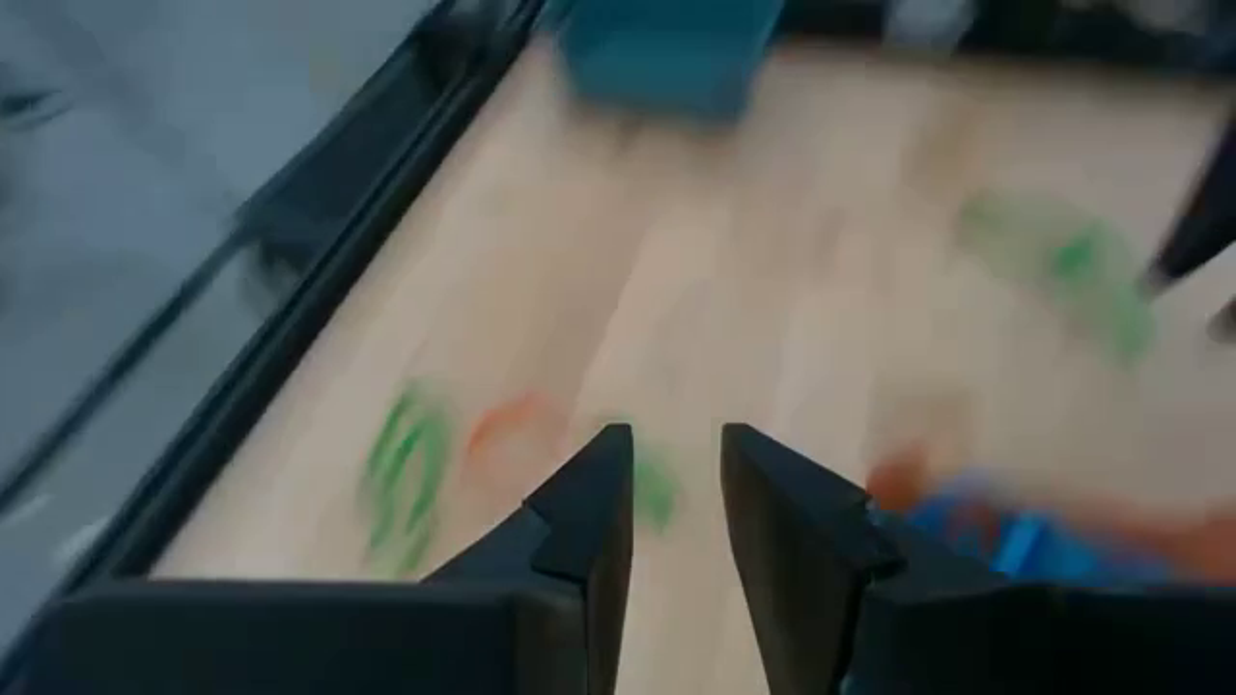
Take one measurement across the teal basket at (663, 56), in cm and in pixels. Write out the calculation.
True size ≈ 13.0 cm
Opposite edges: (564, 60), (759, 60)
Apparent size = 759 - 564 = 195 px
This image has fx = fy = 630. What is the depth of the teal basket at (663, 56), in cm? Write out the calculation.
Depth = focal length × true size / apparent size = 630 × 13.0 / 195 = 42.0 cm
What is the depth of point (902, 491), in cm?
27.5
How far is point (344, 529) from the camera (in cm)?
28.8
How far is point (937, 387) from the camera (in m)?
0.305
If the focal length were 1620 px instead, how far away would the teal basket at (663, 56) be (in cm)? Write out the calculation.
Depth = focal length × true size / apparent size = 1620 × 13.0 / 195 = 108.0 cm
